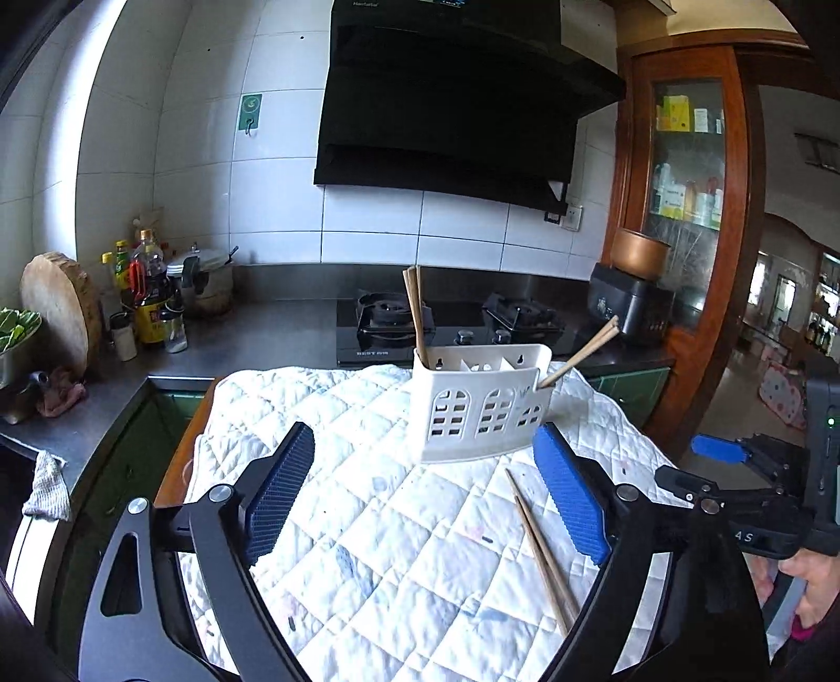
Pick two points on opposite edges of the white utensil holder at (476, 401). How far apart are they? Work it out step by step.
True size: about 15.5 cm
Opposite edges: (478, 345), (481, 458)
Size in the image = sqrt((481 - 478)^2 + (458 - 345)^2) = 113 px
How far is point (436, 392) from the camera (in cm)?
36.1
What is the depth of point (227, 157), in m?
0.790
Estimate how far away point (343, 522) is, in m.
0.304
